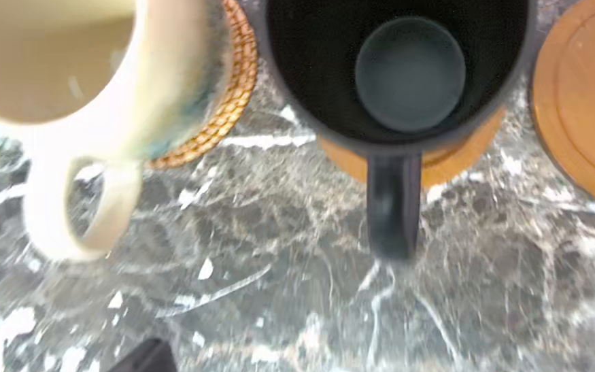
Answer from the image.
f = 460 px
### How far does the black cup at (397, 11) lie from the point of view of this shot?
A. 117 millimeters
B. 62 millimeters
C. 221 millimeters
C

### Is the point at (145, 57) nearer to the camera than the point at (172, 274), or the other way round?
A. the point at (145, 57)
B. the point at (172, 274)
A

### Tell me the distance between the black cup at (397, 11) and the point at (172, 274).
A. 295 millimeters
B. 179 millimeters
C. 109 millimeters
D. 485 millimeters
B

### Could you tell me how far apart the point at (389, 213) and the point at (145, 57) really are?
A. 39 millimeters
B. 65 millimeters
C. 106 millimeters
C

